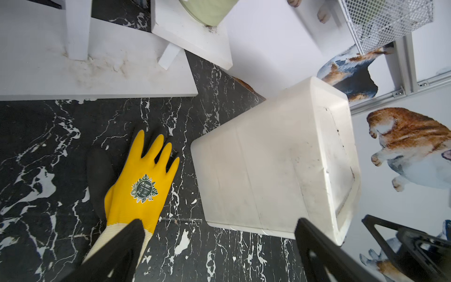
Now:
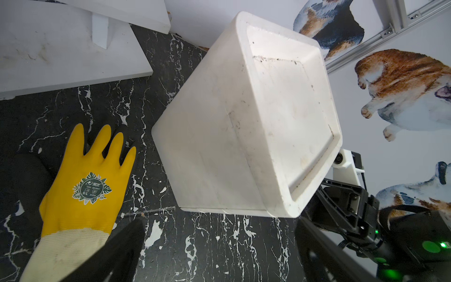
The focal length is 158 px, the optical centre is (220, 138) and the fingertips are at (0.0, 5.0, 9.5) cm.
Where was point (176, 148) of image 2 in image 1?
[220, 165]
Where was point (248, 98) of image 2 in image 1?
[312, 141]
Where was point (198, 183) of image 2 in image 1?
[238, 201]
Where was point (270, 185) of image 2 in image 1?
[322, 214]
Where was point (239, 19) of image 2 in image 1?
[310, 81]
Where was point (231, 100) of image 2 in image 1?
[294, 139]
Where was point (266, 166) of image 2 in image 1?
[321, 197]
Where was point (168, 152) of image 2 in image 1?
[207, 168]
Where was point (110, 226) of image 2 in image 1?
[153, 227]
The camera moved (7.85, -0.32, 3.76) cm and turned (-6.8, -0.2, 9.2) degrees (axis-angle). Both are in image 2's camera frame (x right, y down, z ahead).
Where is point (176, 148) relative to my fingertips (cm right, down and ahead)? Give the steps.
Match in image 1: (220, 165)
Lens distortion: small
With the camera's turn undone = (220, 165) rotated by (6.8, 0.2, -9.2) degrees = (223, 146)
Disparity in x = 223 - 176 = 47 px
Pixels from centre = 223 - 220 = 3 px
Depth = (focal length · move right - pixels from centre · move ahead) / disparity = (158 · 7.85 - 3 · 3.76) / 47 = (1240.3 - 11.28) / 47 = 1229.02 / 47 = 26.1 cm
Right of the camera = (x - centre x) · depth / focal length = (176 - 220) · 26.1 / 158 = -7.3 cm
Down from the camera = (y - centre y) · depth / focal length = (148 - 138) · 26.1 / 158 = 1.7 cm
Offset = (right, down, depth) - fingertips = (-7.3, 1.7, 26.1) - (0.0, 5.0, 9.5) = (-7.3, -3.3, 16.6) cm
Between the fingers? no
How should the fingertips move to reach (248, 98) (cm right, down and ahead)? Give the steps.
Match in image 1: (312, 141)
Lens distortion: small
With the camera's turn undone = (312, 141) rotated by (6.8, 0.2, -9.2) degrees = (311, 107)
Disparity in x = 311 - 248 = 63 px
Pixels from centre = 311 - 220 = 91 px
Depth = (focal length · move right - pixels from centre · move ahead) / disparity = (158 · 7.85 - 91 · 3.76) / 63 = (1240.3 - 342.16) / 63 = 898.14 / 63 = 14.3 cm
Right of the camera ≈ 2.5 cm
Down from the camera ≈ -3.3 cm
Offset = (right, down, depth) - fingertips = (2.5, -3.3, 14.3) - (0.0, 5.0, 9.5) = (2.5, -8.3, 4.8) cm
Between the fingers? no
